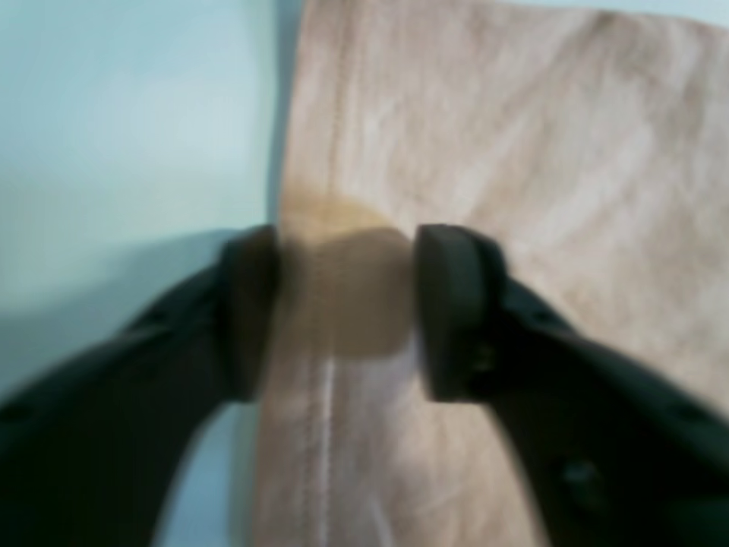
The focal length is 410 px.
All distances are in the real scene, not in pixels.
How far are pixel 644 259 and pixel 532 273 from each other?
36 mm

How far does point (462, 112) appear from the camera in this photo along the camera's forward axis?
138mm

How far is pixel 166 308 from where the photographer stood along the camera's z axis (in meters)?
0.081

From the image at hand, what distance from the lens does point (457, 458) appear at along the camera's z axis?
0.396 ft

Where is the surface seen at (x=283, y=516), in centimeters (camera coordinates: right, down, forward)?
(-2.3, 6.8, 11.4)

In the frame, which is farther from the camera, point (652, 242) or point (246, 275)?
point (652, 242)

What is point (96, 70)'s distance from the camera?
0.133 meters

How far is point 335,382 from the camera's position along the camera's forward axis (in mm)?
120

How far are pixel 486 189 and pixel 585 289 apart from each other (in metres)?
0.045

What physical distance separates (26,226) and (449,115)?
0.138 meters

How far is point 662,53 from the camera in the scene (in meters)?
0.140

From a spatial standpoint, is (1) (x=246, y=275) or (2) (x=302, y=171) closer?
(1) (x=246, y=275)

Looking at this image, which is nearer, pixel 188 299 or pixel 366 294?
pixel 188 299

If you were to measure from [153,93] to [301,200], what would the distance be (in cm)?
6.0

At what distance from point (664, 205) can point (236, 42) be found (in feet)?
0.496

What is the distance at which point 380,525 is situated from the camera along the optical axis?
0.117m

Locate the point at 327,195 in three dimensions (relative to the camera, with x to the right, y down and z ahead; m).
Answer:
(-0.012, -0.024, 0.129)

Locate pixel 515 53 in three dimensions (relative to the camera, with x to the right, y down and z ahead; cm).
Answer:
(5.1, -7.4, 14.0)

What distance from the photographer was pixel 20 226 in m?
0.124

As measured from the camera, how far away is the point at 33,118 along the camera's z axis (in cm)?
12.9

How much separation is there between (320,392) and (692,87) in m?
0.159
